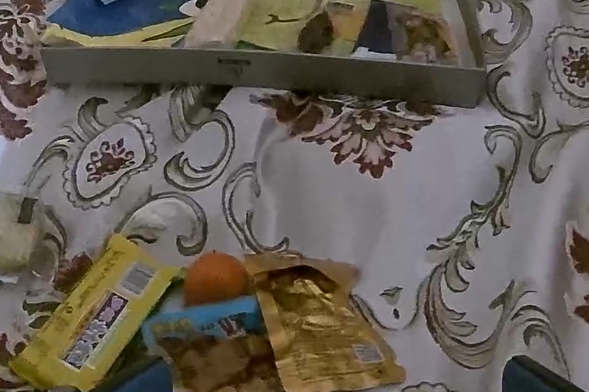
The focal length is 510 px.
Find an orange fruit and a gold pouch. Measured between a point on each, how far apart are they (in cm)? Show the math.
Orange fruit: at (214, 277), depth ≈ 27.9 cm
Gold pouch: at (331, 333), depth ≈ 26.0 cm
Difference in the image plane ≈ 7.1 cm
Depth difference = 27.9 - 26.0 = 1.9 cm
Distance = √(difference in the image plane² + depth difference²) = √(7.1² + 1.9²) = 7.3 cm
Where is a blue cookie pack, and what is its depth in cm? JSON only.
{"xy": [222, 368], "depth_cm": 24.3}
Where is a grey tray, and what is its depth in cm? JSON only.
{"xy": [262, 74], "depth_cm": 35.7}
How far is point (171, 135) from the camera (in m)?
0.358
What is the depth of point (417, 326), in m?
0.276
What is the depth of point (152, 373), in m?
0.110
